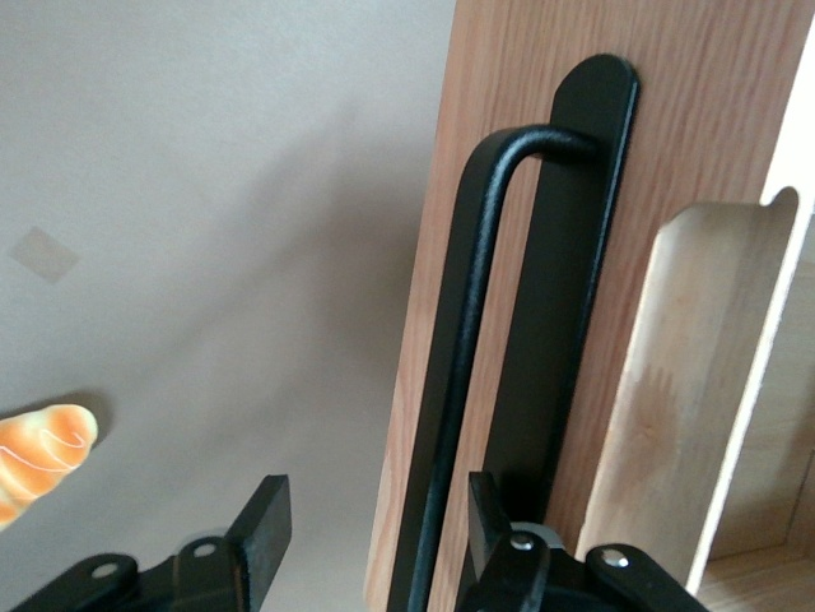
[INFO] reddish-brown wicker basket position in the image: not found
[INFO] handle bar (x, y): (465, 383)
